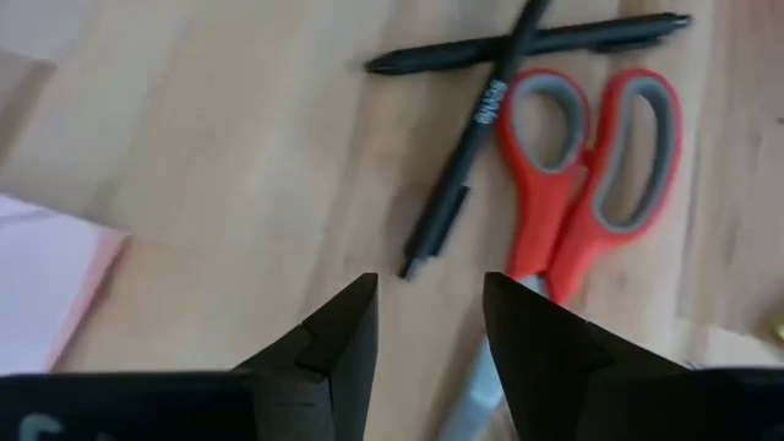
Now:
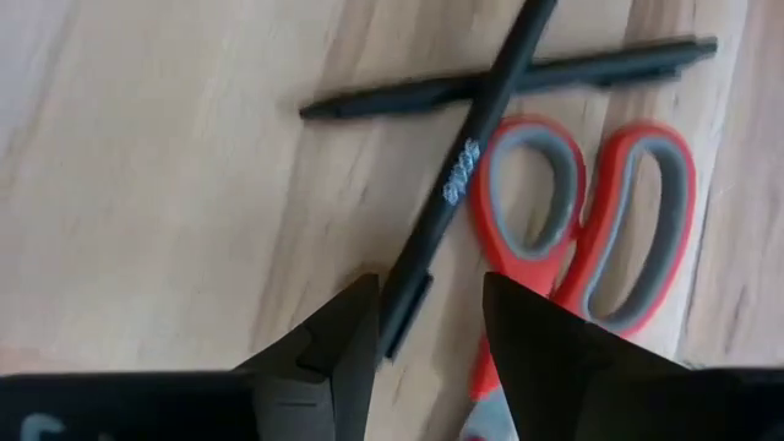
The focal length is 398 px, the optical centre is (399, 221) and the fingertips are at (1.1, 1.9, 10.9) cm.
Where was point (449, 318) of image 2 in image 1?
[486, 221]
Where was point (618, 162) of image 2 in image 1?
[616, 99]
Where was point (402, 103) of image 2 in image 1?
[443, 57]
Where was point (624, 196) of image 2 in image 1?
[624, 126]
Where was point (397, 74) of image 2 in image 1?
[439, 39]
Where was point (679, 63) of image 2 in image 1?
[662, 33]
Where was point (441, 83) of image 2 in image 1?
[472, 44]
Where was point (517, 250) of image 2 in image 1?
[538, 165]
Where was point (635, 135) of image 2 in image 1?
[629, 77]
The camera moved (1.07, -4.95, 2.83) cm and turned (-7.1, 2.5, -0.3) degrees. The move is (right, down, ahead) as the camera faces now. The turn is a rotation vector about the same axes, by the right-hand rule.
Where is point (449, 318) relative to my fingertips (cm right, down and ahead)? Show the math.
In image 1: (486, 221)
Lens distortion: small
With the camera's turn undone = (486, 221) rotated by (7.1, -2.5, 0.3) degrees = (469, 172)
Shift in y = 172 - 318 = -146 px
Pixels from centre = 172 - 221 = -49 px
Depth = (focal length * move down - pixels from centre * move ahead) / shift = (398 * (-4.95) - (-49) * 2.83) / (-146) = (-1970.1 - (-138.67)) / (-146) = -1831.43 / (-146) = 12.5 cm
Right of the camera = (x - centre x) * depth / focal length = (449 - 399) * 12.5 / 398 = 1.6 cm
Down from the camera = (y - centre y) * depth / focal length = (318 - 221) * 12.5 / 398 = 3.0 cm
Offset = (right, down, depth) - fingertips = (1.6, 3.0, 12.5) - (1.1, 1.9, 10.9) = (0.5, 1.1, 1.6) cm
Would the fingertips close on that exact spot? maybe
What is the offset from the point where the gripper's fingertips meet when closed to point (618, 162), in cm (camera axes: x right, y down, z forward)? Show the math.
In image 1: (616, 99)
Lens distortion: small
With the camera's turn undone = (616, 99) rotated by (7.1, -2.5, 0.3) degrees = (604, 47)
Shift in y = 47 - 162 = -115 px
Pixels from centre = 47 - 221 = -174 px
Depth = (focal length * move down - pixels from centre * move ahead) / shift = (398 * (-4.95) - (-174) * 2.83) / (-115) = (-1970.1 - (-492.42)) / (-115) = -1477.68 / (-115) = 12.8 cm
Right of the camera = (x - centre x) * depth / focal length = (618 - 399) * 12.8 / 398 = 7.0 cm
Down from the camera = (y - centre y) * depth / focal length = (162 - 221) * 12.8 / 398 = -1.9 cm
Offset = (right, down, depth) - fingertips = (7.0, -1.9, 12.8) - (1.1, 1.9, 10.9) = (5.9, -3.8, 1.9) cm
Would the fingertips close on that exact spot? no
